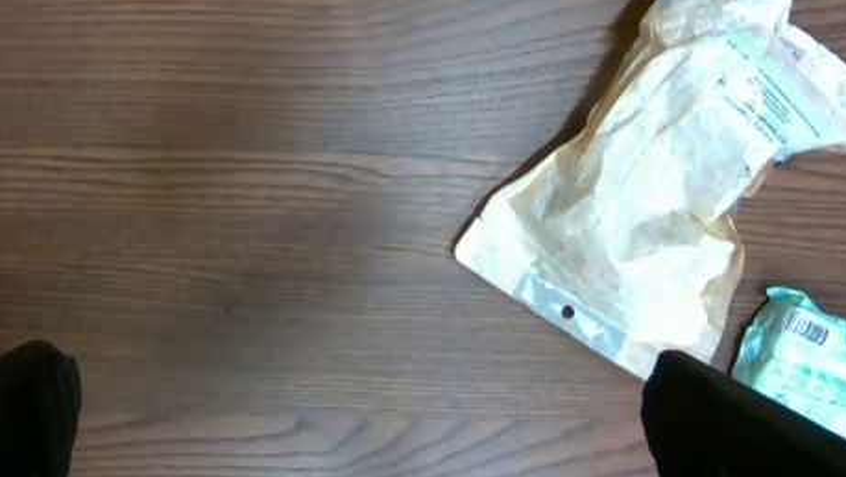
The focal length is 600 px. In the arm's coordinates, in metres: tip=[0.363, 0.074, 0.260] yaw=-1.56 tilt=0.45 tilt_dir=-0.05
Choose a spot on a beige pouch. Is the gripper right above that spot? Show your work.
Beige pouch: pixel (601, 239)
Going straight down, the gripper lands at: (340, 215)
Offset right in the picture ≈ 0.143 m
Offset up in the picture ≈ -0.008 m
Picture right, in the arm's axes = (cos(yaw), sin(yaw)) = (cos(-1.56), sin(-1.56)) = (0.011, -1.000)
Picture up, in the arm's axes = (-sin(yaw), cos(yaw)) = (1.000, 0.011)
Move = offset right * picture right + offset up * picture up = 0.143 * (0.011, -1.000) + (-0.008) * (1.000, 0.011) = (-0.006, -0.143) m
Goal = tip + move = (0.363, 0.074) + (-0.006, -0.143) = (0.357, -0.069) m
Distance to move = sqrt((-0.006)^2 + (-0.143)^2) = 0.143 m
Lined up (within 0.02 m)? 0.143 >= 0.02, so no
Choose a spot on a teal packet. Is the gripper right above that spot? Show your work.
Teal packet: pixel (815, 363)
Going straight down, the gripper lands at: (340, 215)
Offset right in the picture ≈ 0.278 m
Offset up in the picture ≈ -0.081 m
Picture right, in the arm's axes = (cos(yaw), sin(yaw)) = (cos(-1.56), sin(-1.56)) = (0.011, -1.000)
Picture up, in the arm's axes = (-sin(yaw), cos(yaw)) = (1.000, 0.011)
Move = offset right * picture right + offset up * picture up = 0.278 * (0.011, -1.000) + (-0.081) * (1.000, 0.011) = (-0.078, -0.279) m
Goal = tip + move = (0.363, 0.074) + (-0.078, -0.279) = (0.285, -0.205) m
Distance to move = sqrt((-0.078)^2 + (-0.279)^2) = 0.290 m
Lined up (within 0.02 m)? 0.290 >= 0.02, so no
